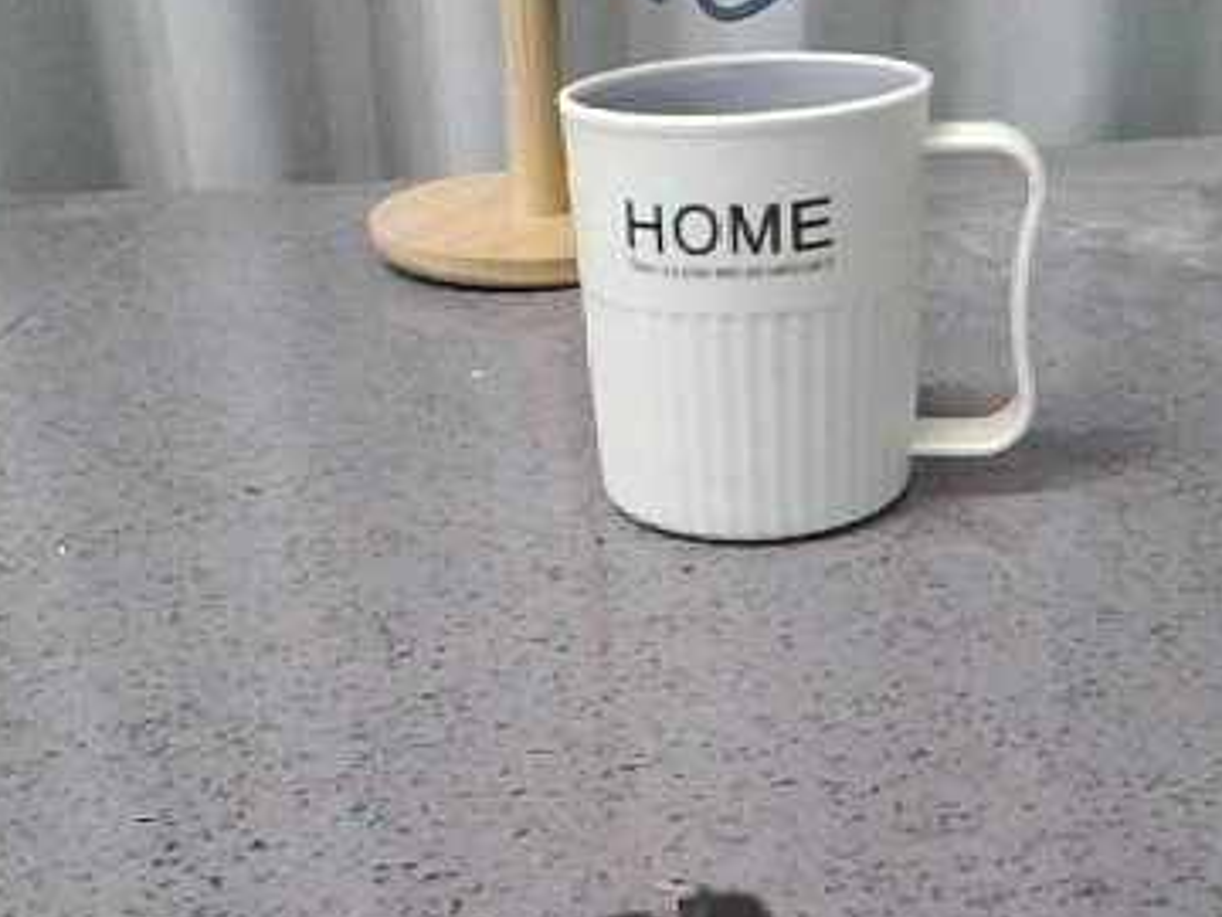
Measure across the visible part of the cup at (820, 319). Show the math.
True size ≈ 11.7 cm
Opposite edges: (791, 51), (843, 523)
Apparent size = √((843 − 791)² + (523 − 51)²) = 475 px
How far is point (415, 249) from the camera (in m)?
0.600
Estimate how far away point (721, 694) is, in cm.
32.7
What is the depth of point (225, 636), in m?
0.360
